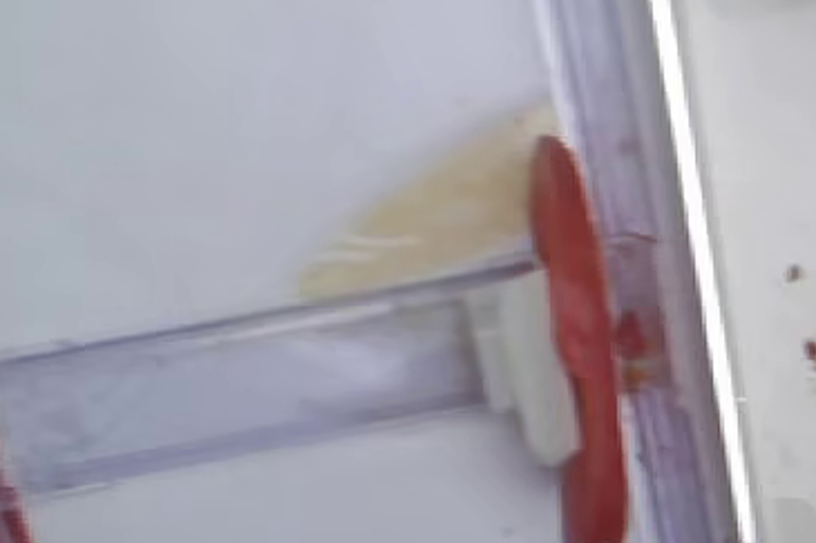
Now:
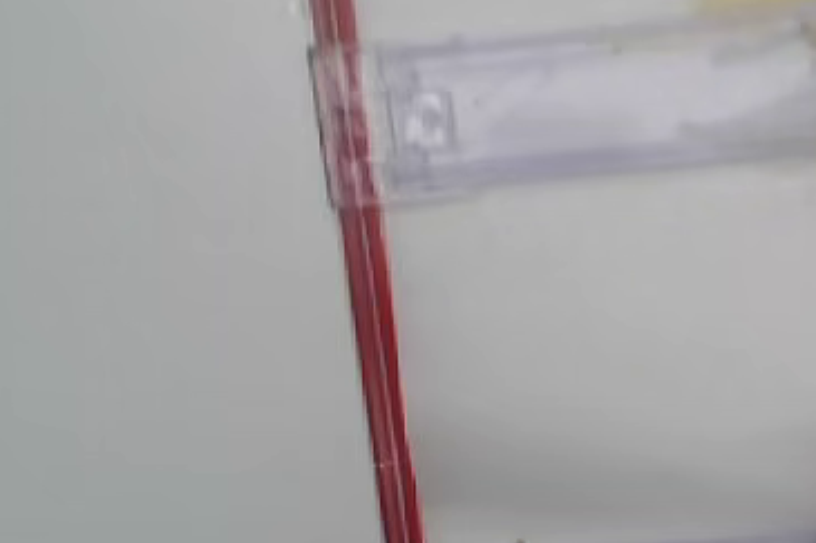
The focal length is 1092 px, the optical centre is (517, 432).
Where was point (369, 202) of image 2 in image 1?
[6, 506]
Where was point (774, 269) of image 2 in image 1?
[415, 525]
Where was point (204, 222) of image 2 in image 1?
out of view
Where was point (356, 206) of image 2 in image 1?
out of view
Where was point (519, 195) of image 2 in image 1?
[153, 483]
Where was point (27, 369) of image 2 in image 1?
out of view
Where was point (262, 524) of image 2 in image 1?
out of view
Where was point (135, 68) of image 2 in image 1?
out of view
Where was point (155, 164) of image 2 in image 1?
out of view
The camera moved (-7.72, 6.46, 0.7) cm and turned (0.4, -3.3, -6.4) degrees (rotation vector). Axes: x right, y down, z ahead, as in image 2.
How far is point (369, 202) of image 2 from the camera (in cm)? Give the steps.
Match in image 1: (6, 506)
Lens distortion: small
Without the rotation = (6, 506) rotated by (-0.4, 3.3, 6.4) degrees = (75, 459)
Shift in x = 75 − 369 = -294 px
Pixels from centre = 75 − 517 = -442 px
Depth = (focal length × move right − pixels from centre × move ahead) ÷ shift = (1092 × (-7.72) − (-442) × 0.7) ÷ (-294) = (-8430.24 − (-309.4)) ÷ (-294) = -8120.84 ÷ (-294) = 27.6 cm
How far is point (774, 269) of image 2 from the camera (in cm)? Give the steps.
Match in image 1: (415, 525)
Lens distortion: small
Without the rotation = (415, 525) rotated by (-0.4, 3.3, 6.4) degrees = (468, 524)
Shift in x = 468 − 774 = -306 px
Pixels from centre = 468 − 517 = -49 px
Depth = (focal length × move right − pixels from centre × move ahead) ÷ shift = (1092 × (-7.72) − (-49) × 0.7) ÷ (-306) = (-8430.24 − (-34.3)) ÷ (-306) = -8395.94 ÷ (-306) = 27.4 cm
